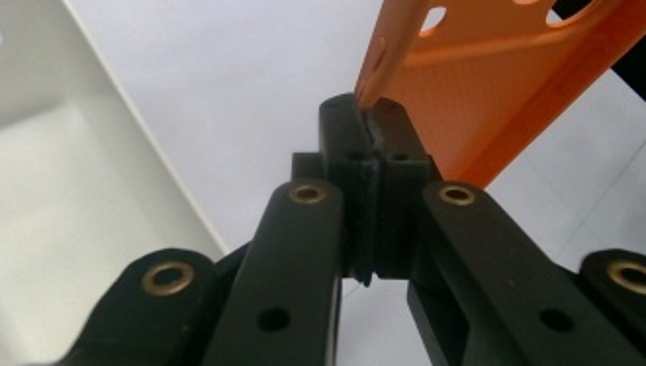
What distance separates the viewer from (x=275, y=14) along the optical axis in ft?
1.223

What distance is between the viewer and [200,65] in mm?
324

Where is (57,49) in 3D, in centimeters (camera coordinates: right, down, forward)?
(-14.8, -7.5, 23.6)

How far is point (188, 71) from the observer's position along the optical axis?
31.8cm

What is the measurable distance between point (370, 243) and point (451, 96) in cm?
7.5

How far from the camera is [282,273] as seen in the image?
0.062 meters

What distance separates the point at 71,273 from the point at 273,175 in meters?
0.135

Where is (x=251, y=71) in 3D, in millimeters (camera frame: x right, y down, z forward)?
(-57, -89, 338)

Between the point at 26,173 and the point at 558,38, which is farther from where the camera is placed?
the point at 26,173

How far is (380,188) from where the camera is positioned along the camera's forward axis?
0.290 feet

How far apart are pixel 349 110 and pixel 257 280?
6.4cm

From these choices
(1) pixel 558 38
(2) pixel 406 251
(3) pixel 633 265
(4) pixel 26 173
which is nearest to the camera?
(3) pixel 633 265

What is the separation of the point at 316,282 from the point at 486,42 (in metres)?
0.098

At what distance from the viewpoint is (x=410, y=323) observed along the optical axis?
0.956 feet

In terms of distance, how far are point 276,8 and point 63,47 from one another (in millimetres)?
194

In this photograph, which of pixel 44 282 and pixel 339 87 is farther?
pixel 339 87

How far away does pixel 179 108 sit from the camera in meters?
0.302

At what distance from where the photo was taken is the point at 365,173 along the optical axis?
0.291ft

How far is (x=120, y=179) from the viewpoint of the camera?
26.4 cm

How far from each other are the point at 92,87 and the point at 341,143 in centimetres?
19.1

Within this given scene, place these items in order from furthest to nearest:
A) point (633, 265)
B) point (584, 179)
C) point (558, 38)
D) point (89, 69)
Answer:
point (584, 179)
point (89, 69)
point (558, 38)
point (633, 265)

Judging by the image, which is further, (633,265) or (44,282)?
(44,282)

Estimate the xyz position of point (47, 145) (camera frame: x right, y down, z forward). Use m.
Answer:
(-0.168, -0.023, 0.259)
